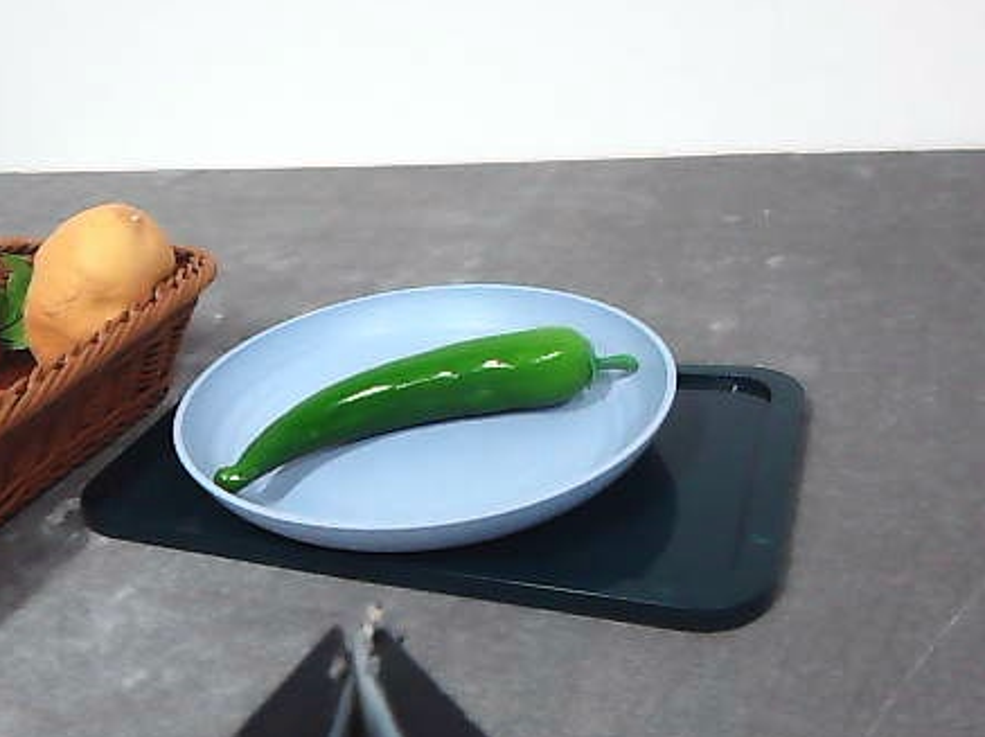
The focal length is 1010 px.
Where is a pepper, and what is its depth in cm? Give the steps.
Pixel: (418, 393)
Opposite edges: (254, 440), (594, 351)
Size in the image = √((594 - 254)² + (440 - 351)²) = 351 px
Actual size ≈ 14.0 cm
Depth = focal length × actual size / size in the image = 1010 × 14.0 / 351 = 40.3 cm
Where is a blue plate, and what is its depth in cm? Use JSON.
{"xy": [296, 487], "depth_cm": 39.5}
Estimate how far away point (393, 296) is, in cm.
48.6
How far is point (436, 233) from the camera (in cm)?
63.8
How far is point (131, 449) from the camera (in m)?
0.44
